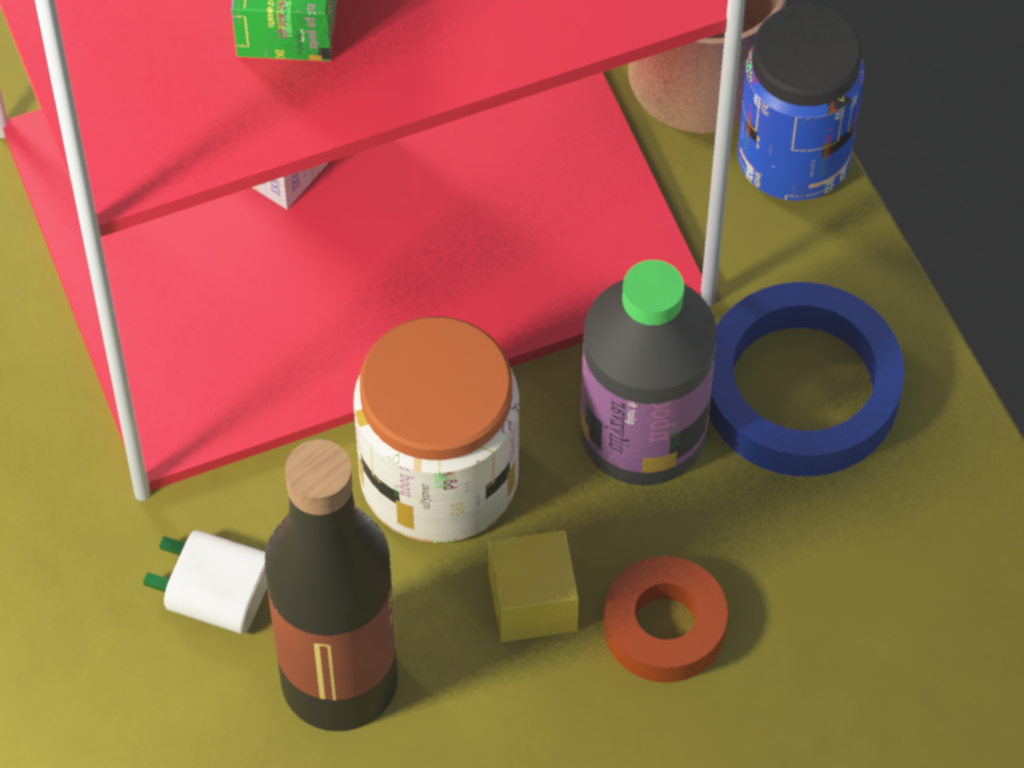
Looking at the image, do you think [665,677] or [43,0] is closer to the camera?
[43,0]

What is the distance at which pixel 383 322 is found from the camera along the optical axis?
6.264 ft

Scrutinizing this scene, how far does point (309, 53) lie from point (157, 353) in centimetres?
28.0

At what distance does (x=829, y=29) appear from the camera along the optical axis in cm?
188.3

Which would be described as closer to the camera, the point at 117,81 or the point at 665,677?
the point at 117,81

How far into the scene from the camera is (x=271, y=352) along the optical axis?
1.900m

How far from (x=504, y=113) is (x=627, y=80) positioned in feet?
0.248

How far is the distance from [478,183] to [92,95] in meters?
0.333

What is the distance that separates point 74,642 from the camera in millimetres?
1830

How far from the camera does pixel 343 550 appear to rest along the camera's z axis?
1.660m

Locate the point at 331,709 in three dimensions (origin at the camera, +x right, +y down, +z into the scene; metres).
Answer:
(-0.090, 0.163, 1.782)

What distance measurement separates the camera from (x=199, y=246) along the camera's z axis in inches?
76.07

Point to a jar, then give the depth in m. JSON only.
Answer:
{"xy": [800, 102], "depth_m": 1.872}

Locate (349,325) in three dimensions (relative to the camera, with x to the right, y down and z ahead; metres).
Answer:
(-0.087, -0.031, 1.908)

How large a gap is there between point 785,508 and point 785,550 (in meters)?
0.025

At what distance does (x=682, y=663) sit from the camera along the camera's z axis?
1.803 m

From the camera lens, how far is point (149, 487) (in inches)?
73.54

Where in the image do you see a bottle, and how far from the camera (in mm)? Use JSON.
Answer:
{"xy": [647, 376], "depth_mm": 1779}

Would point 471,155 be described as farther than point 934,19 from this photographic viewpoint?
No
